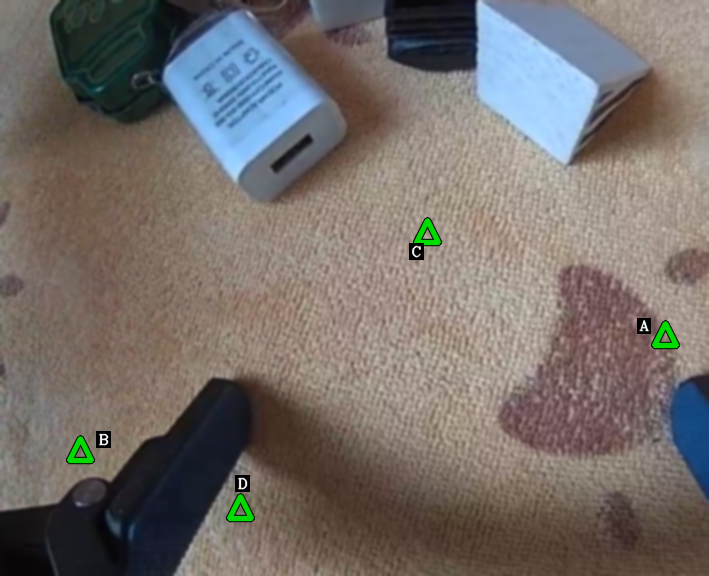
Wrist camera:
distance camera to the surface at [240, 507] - 5 in
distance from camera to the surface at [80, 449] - 5 in
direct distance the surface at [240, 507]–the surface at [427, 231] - 3 in
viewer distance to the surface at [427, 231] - 5 in
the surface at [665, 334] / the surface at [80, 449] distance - 6 in
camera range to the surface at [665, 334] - 4 in
